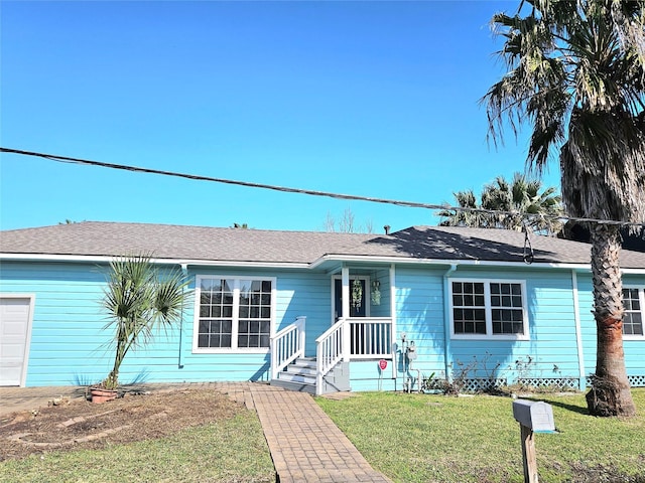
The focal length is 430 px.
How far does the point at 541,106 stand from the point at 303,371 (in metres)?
7.95

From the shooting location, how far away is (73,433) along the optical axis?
20.3ft

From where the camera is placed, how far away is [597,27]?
323 inches

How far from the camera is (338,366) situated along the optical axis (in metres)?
9.96

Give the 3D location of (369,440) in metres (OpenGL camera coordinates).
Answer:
(0.66, -2.80, -5.99)

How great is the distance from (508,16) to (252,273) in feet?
28.5

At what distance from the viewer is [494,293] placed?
11344 mm

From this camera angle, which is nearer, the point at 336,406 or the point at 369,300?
the point at 336,406

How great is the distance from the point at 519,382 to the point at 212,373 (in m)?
7.88

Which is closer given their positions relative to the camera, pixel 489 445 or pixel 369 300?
pixel 489 445

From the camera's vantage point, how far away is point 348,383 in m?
9.95

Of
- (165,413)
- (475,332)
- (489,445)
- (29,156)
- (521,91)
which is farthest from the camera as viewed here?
(475,332)

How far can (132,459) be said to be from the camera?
16.6 feet

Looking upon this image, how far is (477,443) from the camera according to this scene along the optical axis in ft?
19.6

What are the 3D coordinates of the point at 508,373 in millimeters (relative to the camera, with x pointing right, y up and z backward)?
(4780, -3407, -10945)

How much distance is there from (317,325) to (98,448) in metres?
6.93

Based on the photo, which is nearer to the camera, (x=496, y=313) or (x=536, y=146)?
(x=536, y=146)

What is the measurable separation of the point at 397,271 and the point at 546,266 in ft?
13.2

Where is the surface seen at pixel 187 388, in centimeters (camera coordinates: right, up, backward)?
(-304, -334, -962)

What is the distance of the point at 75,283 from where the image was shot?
421 inches

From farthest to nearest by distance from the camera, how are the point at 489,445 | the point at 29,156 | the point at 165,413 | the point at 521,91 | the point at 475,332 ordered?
the point at 475,332 > the point at 521,91 > the point at 165,413 > the point at 489,445 > the point at 29,156

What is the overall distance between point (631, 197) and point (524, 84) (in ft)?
9.87

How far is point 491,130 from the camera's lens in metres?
9.48
